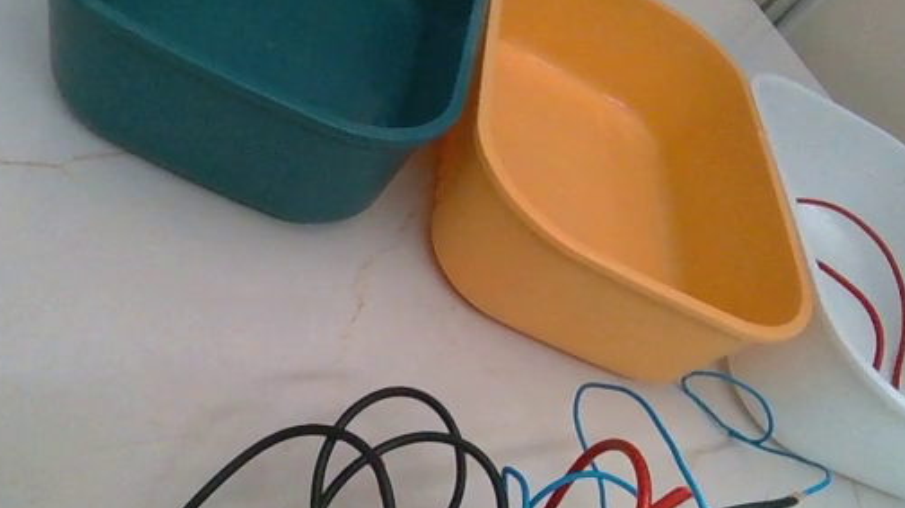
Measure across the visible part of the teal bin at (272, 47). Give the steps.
Actual size ≈ 16.1 cm
Opposite edges: (52, 59), (474, 59)
Apparent size = 474 - 52 = 422 px
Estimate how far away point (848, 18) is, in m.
0.67
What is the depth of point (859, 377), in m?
0.28
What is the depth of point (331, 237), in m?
0.29
